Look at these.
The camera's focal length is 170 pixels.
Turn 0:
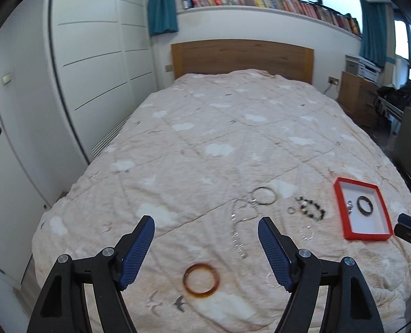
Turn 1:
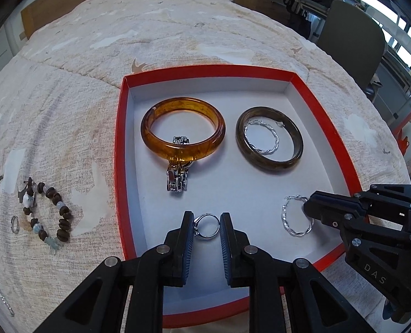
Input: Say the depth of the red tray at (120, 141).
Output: 0.111 m
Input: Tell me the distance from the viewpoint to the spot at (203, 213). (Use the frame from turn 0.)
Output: 0.398 m
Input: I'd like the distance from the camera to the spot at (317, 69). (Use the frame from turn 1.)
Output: 0.264 m
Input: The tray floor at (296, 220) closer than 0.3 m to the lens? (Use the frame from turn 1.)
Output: yes
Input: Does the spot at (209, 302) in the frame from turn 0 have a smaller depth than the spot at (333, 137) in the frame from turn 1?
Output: no
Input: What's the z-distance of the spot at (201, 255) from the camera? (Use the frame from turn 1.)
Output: 0.111 m
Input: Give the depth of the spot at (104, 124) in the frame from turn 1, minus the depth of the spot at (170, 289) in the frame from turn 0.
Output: -0.121 m
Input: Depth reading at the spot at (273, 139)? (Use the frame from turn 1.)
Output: 0.164 m
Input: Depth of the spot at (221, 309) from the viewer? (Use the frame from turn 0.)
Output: 0.231 m
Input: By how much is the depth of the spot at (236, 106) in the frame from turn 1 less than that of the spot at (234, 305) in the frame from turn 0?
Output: 0.060 m
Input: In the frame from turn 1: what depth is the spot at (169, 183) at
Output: 0.126 m
